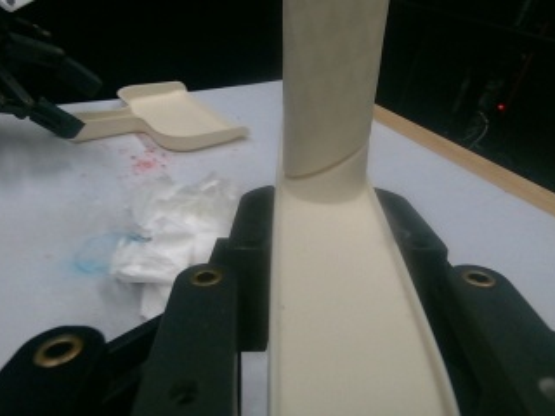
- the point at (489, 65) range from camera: 163.1 cm
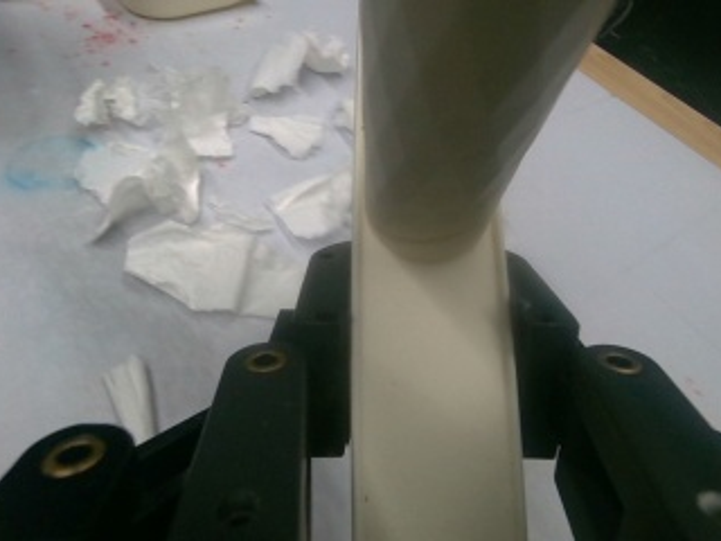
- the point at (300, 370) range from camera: 7.0 cm
